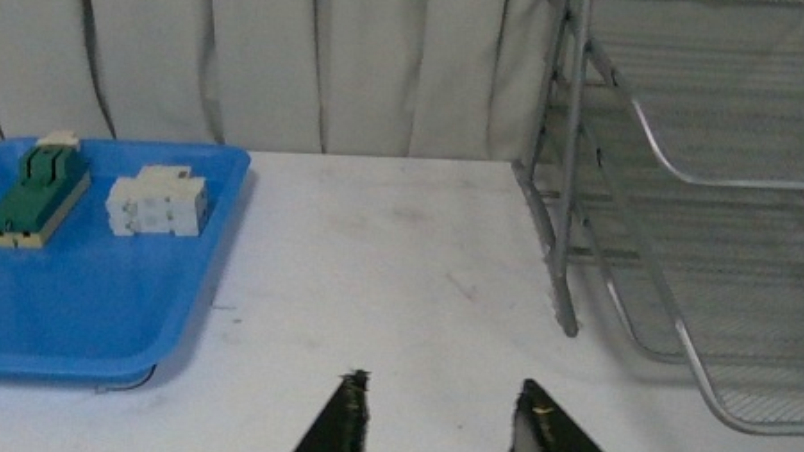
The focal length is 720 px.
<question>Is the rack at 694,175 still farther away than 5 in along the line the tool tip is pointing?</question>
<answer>Yes.</answer>
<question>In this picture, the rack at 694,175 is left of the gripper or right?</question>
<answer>right</answer>
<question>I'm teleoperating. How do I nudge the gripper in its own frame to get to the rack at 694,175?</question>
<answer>6.6 in to the right, 3.9 in down and 10.5 in forward.</answer>
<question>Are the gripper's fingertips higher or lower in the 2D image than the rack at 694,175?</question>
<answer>Lower.</answer>
